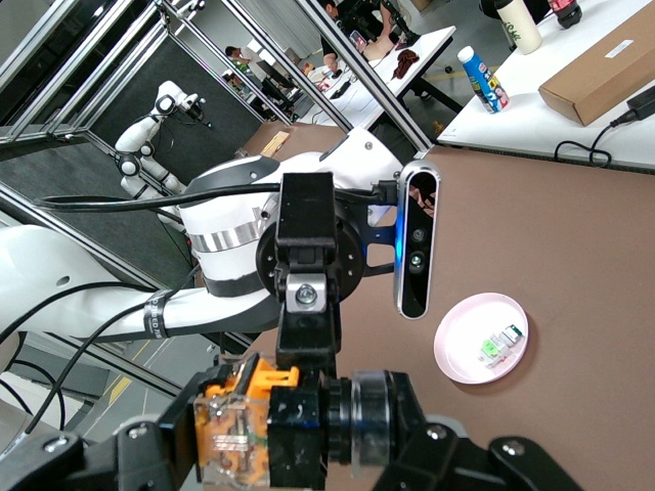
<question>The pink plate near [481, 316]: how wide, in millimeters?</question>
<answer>170</answer>
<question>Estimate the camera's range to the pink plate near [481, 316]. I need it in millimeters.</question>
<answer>749</answer>
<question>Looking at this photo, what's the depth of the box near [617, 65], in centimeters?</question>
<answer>81.9</answer>
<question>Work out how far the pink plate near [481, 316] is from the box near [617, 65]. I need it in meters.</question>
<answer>0.602</answer>
